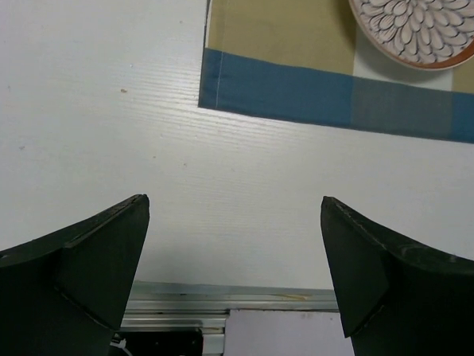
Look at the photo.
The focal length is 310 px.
Along the gripper's pointing direction, the placemat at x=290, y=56 lies ahead of the fingertips by 25.4 centimeters.
The lateral shift required before the jaws line up with the placemat is 5.8 centimeters to the right.
Counting only the direction the gripper points, the round patterned plate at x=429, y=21 is ahead of the jaw tips by 31.4 centimeters.
Relative to the end effector, the round patterned plate falls on the right.
